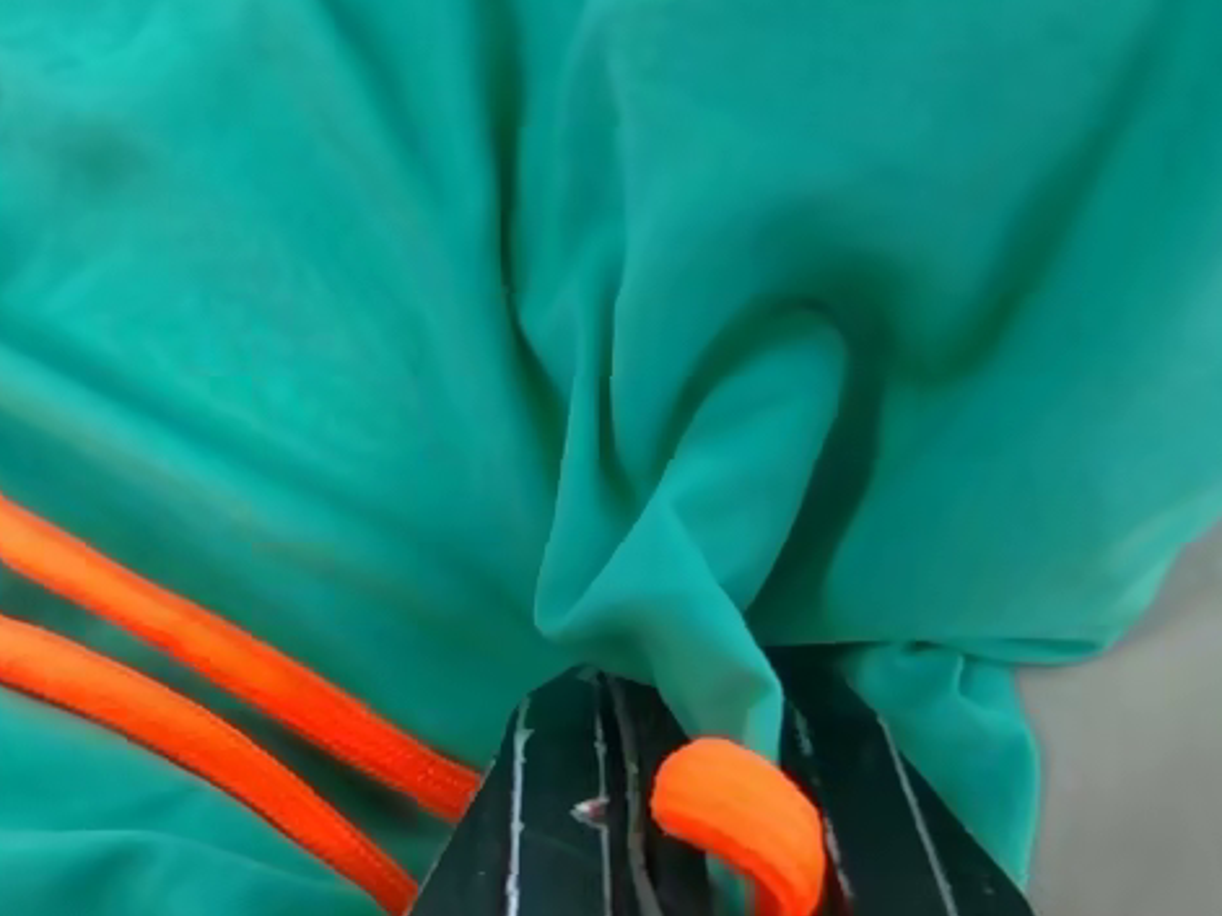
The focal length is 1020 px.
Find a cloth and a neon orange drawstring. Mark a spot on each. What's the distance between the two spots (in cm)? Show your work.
Cloth: at (494, 325), depth ≈ 8.9 cm
Neon orange drawstring: at (725, 797), depth ≈ 6.4 cm
Difference across the image ≈ 4.0 cm
Depth difference = 8.9 - 6.4 = 2.5 cm
Straight-line distance = √(difference across the image² + depth difference²) = √(4.0² + 2.5²) = 4.7 cm
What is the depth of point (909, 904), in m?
0.06
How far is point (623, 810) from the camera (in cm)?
6.7
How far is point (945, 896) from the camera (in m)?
0.06
